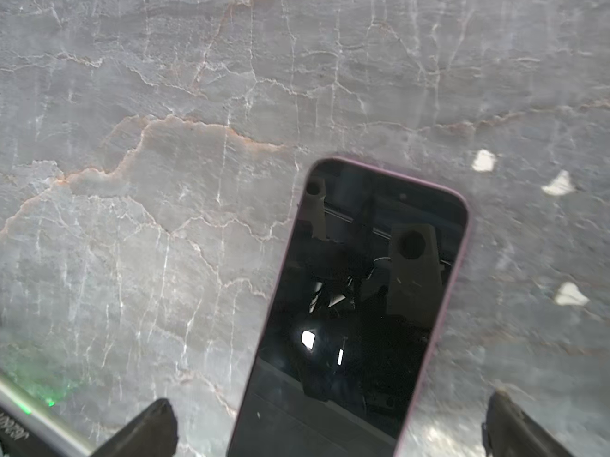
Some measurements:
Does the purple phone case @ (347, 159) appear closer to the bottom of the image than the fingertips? No.
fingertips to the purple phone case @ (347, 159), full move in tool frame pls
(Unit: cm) The move that takes the tool tip to the purple phone case, in its own frame, is 1.0cm right, 5.3cm up and 8.2cm forward.
